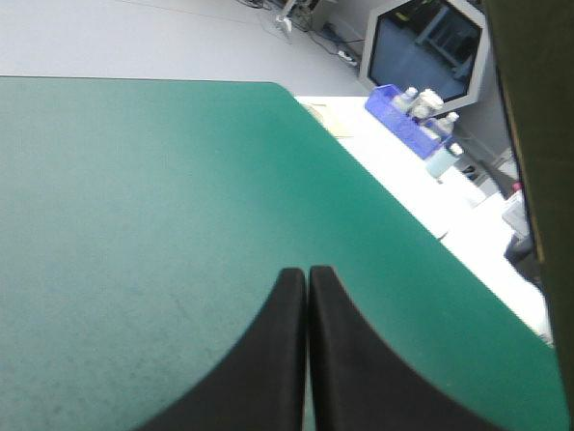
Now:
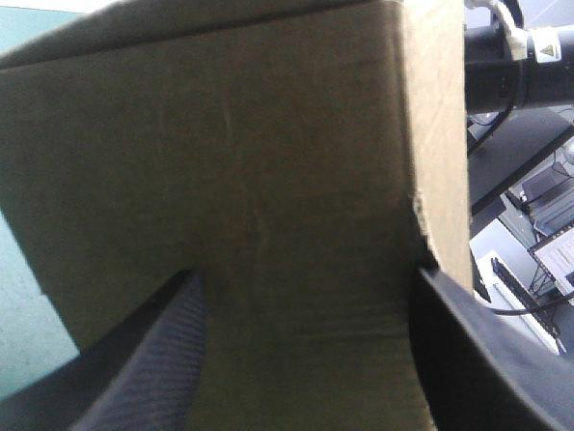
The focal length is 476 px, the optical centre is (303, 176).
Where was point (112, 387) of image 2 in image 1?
on the gripper
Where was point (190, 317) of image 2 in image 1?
on the gripper
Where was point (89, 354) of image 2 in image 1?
on the gripper
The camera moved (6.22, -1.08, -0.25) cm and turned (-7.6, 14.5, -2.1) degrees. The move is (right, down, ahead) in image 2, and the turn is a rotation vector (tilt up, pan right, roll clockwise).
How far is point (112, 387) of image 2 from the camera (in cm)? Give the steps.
Match in image 1: it moves with the camera, so can't triangulate
Depth ≈ 6.9 cm
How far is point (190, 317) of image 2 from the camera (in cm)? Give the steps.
Match in image 1: it moves with the camera, so can't triangulate
Depth ≈ 10.4 cm
